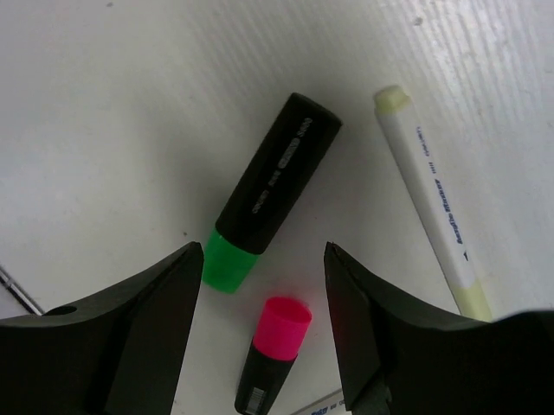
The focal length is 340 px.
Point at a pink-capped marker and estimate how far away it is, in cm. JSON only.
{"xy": [286, 319], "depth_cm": 17.9}
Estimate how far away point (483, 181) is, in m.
0.139
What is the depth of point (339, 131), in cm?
14.3
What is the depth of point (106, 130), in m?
0.168
